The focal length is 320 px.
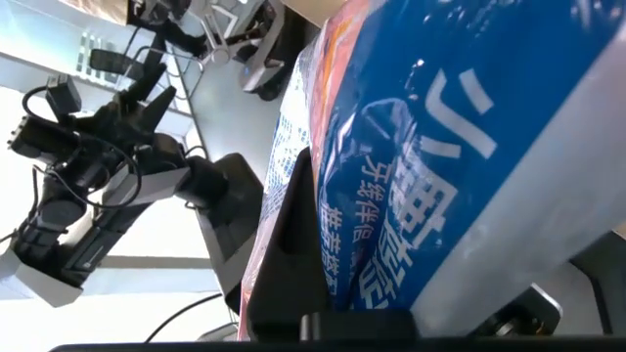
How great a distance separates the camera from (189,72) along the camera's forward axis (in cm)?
344.1

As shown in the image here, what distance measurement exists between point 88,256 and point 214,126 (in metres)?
2.368

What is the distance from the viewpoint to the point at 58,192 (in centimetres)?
43.0

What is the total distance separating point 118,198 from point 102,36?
3.429m

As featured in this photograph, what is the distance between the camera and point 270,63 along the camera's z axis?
6.295 ft

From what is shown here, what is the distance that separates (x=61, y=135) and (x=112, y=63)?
3.186 metres

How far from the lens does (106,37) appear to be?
3.084 meters

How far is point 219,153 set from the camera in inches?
101.76

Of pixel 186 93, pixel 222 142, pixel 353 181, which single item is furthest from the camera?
pixel 186 93

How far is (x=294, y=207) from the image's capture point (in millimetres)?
93

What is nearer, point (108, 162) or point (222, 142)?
point (108, 162)

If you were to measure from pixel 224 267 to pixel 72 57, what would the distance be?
3.429m

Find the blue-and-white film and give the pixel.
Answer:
[460,147]

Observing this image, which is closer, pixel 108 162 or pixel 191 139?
pixel 108 162

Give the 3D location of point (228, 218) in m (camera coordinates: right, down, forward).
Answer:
(-0.144, 0.077, 0.550)

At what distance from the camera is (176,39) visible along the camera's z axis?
2.968 meters

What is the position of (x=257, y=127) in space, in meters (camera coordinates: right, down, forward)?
(-0.384, -0.330, 2.262)

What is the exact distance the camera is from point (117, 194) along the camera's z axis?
1.513 feet
